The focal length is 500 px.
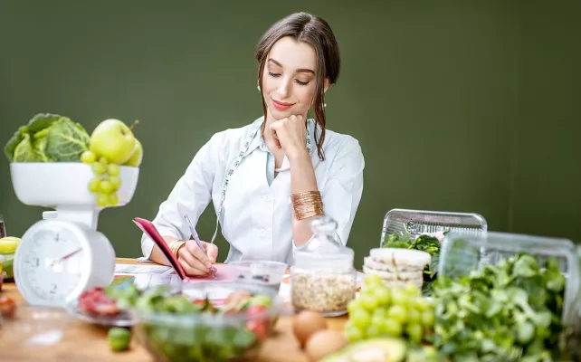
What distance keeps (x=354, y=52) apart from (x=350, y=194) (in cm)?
194

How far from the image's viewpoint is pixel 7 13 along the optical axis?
3.71m

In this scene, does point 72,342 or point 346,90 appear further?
point 346,90

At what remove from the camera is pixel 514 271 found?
0.92 m

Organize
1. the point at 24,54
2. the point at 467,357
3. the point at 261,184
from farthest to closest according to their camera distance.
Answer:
the point at 24,54, the point at 261,184, the point at 467,357

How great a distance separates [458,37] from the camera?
3.76 meters

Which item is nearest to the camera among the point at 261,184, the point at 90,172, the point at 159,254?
the point at 90,172

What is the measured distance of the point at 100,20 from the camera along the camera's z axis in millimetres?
3748

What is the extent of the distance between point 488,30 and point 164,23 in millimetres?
2430

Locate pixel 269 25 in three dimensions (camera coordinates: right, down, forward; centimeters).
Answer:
(-16, -118, 379)

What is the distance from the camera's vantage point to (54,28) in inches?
147

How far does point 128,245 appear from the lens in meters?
3.81

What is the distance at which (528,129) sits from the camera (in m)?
3.74

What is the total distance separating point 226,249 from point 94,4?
2.09m

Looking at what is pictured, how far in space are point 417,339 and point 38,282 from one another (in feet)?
2.76

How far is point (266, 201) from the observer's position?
216cm

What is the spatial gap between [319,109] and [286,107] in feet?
0.51

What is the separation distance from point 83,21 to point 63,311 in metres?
3.24

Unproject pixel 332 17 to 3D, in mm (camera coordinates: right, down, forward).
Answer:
(319, -1239, 3801)

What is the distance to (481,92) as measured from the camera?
3758 millimetres

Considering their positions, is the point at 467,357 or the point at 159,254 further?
the point at 159,254

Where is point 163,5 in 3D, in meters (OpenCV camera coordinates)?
(-0.96, -1.32, 3.77)
